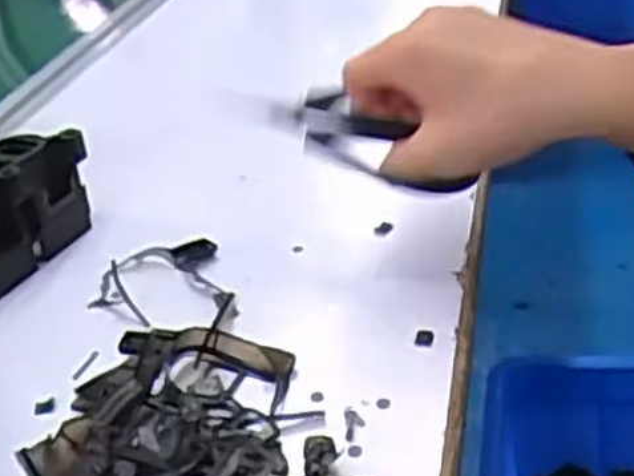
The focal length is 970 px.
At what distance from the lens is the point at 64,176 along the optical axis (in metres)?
0.46

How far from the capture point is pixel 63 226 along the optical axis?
0.47m

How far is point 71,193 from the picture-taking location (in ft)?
1.53

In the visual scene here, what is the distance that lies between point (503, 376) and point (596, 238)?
490mm

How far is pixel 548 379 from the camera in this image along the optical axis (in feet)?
3.09

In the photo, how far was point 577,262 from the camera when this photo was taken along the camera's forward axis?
1.42 metres

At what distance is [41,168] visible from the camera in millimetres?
451

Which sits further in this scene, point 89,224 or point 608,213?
point 608,213

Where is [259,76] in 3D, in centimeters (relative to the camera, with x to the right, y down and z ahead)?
(-8.1, -22.9, 136.4)

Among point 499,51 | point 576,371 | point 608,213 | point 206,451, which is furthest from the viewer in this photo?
point 608,213

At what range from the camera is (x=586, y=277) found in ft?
4.67

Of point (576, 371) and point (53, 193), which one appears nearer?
point (53, 193)

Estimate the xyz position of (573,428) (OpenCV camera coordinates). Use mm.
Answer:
(254, 189, 969)

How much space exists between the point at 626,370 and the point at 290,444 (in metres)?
0.68

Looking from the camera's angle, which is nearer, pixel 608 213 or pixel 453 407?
pixel 453 407

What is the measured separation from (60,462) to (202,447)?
53mm

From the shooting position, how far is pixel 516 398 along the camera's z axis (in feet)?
3.13

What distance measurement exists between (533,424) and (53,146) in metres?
0.65

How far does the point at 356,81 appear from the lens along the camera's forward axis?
414 mm

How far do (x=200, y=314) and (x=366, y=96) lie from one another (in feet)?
0.38

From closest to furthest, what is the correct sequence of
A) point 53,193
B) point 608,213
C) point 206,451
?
point 206,451, point 53,193, point 608,213

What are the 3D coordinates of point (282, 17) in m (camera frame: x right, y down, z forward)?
(-0.045, -0.286, 1.250)

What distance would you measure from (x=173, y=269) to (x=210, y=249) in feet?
0.07
